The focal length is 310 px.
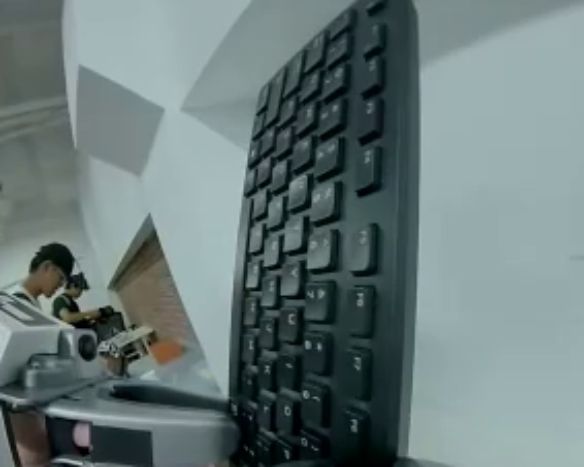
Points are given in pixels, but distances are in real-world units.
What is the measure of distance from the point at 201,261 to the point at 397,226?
68.2 centimetres

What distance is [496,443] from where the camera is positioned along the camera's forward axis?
1.110ft

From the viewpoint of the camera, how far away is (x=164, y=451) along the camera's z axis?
12.9 centimetres

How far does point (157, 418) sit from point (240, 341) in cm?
5.7

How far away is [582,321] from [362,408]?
38.6 cm

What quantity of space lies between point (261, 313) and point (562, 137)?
1.243 ft

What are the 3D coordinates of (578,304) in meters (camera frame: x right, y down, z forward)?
(0.352, 0.073, 0.277)

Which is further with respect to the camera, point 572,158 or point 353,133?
point 572,158

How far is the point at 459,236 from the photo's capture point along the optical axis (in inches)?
16.08

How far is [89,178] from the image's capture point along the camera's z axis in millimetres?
2454

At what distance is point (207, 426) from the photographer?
0.139m

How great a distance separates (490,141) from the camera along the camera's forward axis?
35.2 centimetres

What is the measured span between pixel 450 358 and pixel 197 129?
0.666 m

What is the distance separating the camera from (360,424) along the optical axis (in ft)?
0.296

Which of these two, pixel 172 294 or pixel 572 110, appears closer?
pixel 572 110

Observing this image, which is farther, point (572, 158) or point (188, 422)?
point (572, 158)

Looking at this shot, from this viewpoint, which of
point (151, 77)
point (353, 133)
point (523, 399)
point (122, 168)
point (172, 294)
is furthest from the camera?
point (172, 294)

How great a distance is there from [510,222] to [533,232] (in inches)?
1.30

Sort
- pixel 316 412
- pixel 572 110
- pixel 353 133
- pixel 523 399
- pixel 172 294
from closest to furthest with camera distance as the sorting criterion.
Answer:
pixel 316 412 → pixel 353 133 → pixel 572 110 → pixel 523 399 → pixel 172 294

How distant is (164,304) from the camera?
2247 millimetres

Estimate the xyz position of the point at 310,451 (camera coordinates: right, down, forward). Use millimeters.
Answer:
(4, 81, 100)

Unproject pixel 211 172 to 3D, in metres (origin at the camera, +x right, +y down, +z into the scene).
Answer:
(-0.167, -0.127, 0.670)

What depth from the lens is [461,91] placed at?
1.221 ft
